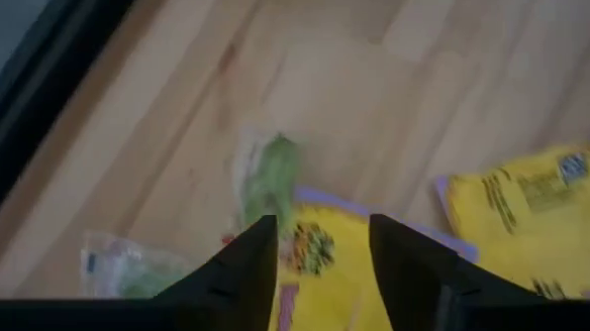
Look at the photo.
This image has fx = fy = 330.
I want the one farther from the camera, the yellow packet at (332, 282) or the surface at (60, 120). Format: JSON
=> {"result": "surface at (60, 120)"}
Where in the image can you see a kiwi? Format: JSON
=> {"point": null}
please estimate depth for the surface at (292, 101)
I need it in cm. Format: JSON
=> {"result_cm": 16.3}
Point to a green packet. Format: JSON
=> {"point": [271, 179]}
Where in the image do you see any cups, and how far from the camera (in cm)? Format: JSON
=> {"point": null, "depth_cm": null}
